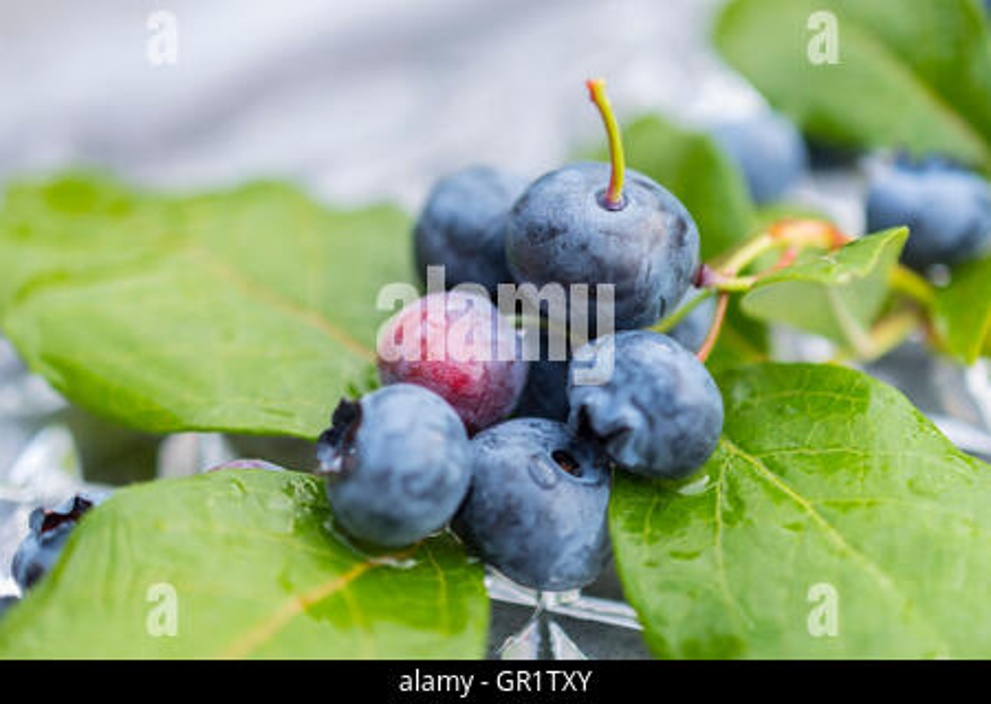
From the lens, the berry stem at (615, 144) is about 12cm away.
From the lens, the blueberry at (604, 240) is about 12cm away.
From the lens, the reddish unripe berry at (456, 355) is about 12cm away.
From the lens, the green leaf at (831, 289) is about 14cm away.
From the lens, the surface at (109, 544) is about 11cm away.
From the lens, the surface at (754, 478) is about 12cm away.
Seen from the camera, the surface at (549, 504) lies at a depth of 12cm.
